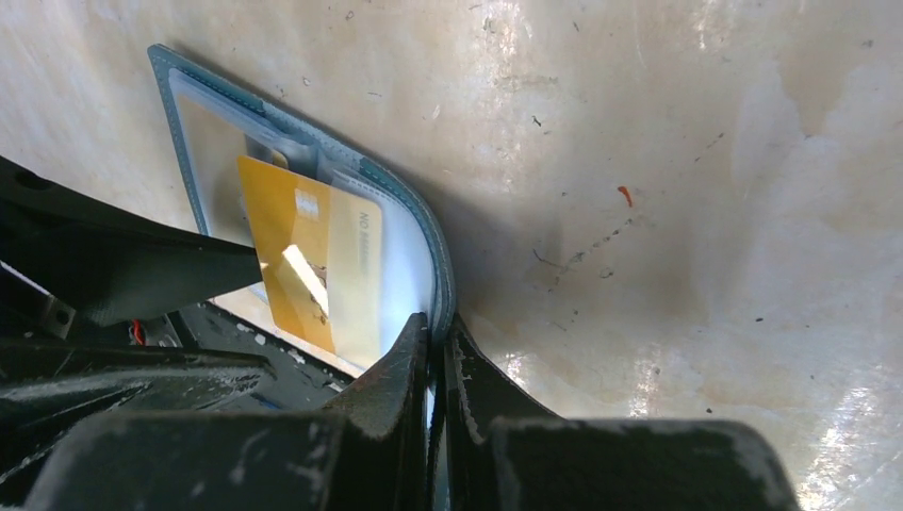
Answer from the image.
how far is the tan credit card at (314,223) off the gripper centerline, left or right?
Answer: Left 42 mm
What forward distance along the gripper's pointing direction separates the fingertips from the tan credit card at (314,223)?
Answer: Roughly 30 mm
